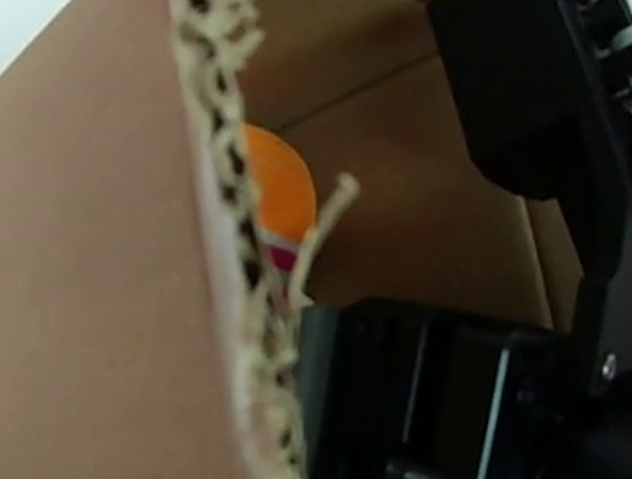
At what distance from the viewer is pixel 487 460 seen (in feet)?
0.364

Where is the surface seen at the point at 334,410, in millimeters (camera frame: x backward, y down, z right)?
(-132, 30, 3)

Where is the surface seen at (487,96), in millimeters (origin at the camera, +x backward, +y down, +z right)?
(-151, -30, 35)

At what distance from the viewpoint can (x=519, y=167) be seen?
15.2 centimetres

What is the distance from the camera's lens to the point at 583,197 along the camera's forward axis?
0.149 metres

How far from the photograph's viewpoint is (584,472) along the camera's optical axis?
0.119 m

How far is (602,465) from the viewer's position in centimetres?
11.8

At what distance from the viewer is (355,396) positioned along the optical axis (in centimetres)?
13.1

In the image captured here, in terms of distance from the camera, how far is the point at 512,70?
5.85 inches

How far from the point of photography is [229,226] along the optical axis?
0.061 m

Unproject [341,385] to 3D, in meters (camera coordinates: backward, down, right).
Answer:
(-0.133, 0.026, 0.005)

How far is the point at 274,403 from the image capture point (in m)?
0.060
